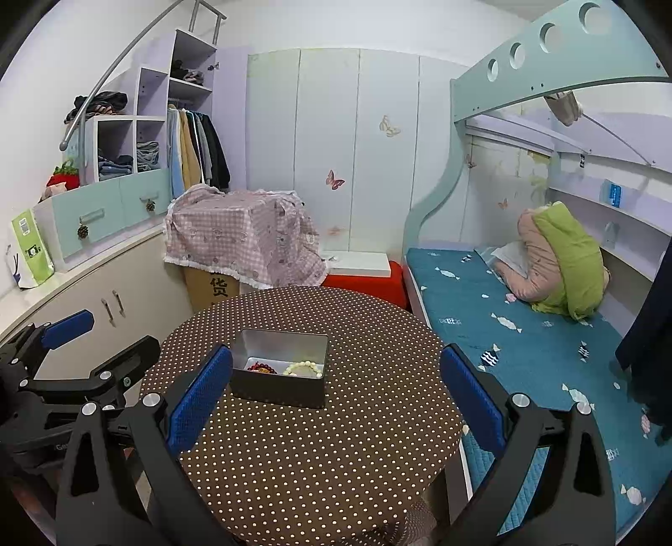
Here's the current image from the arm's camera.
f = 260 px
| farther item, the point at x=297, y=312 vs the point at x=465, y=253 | point at x=465, y=253 |
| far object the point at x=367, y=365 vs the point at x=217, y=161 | point at x=217, y=161 |
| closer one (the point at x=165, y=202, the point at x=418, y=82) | point at x=165, y=202 |
